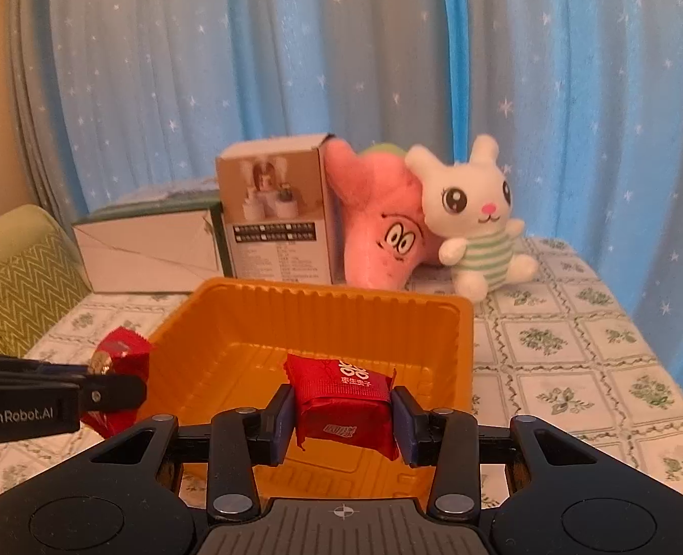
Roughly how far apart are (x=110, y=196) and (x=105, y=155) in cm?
14.1

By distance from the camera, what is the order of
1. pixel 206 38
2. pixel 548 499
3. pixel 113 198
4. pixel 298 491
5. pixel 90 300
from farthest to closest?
pixel 113 198, pixel 206 38, pixel 90 300, pixel 298 491, pixel 548 499

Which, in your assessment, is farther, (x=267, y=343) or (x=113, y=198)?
(x=113, y=198)

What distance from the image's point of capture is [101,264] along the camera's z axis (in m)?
0.510

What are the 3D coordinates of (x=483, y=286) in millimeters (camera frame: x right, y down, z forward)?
(159, 9, 404)

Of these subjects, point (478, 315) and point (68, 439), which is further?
point (478, 315)

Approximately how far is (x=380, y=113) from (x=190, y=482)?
608 millimetres

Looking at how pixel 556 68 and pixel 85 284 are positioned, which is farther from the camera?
pixel 85 284

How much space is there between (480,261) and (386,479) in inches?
10.52

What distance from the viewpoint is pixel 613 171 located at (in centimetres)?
52.8

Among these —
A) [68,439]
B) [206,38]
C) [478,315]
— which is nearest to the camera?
[68,439]

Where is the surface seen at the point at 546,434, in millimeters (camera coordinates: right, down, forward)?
(48, 36, 74)

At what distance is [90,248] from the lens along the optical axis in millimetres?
500

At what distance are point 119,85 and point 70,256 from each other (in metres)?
0.598

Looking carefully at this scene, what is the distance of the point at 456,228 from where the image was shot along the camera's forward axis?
0.409m

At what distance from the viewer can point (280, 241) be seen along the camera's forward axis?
18.71 inches

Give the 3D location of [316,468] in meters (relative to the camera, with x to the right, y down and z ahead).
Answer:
(-0.018, 0.141, 0.255)

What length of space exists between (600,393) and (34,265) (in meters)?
1.382

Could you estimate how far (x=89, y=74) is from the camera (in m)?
0.857

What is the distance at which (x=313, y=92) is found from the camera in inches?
26.41

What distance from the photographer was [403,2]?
46.6cm

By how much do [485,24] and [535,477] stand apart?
0.611m

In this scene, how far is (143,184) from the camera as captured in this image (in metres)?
0.946
